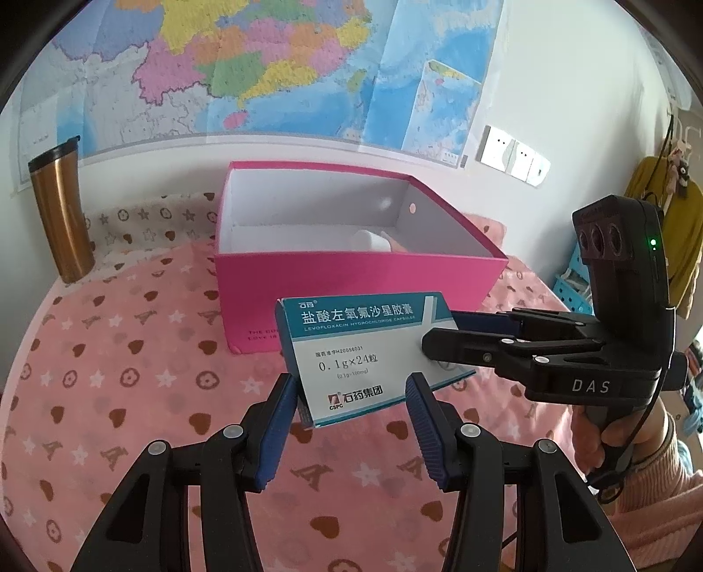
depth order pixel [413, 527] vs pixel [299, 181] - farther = pixel [299, 181]
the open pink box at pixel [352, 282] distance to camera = 213mm
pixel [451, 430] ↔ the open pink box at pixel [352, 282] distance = 151mm
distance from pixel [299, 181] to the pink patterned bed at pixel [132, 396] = 345mm
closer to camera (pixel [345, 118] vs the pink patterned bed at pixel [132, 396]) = the pink patterned bed at pixel [132, 396]
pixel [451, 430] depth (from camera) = 78mm
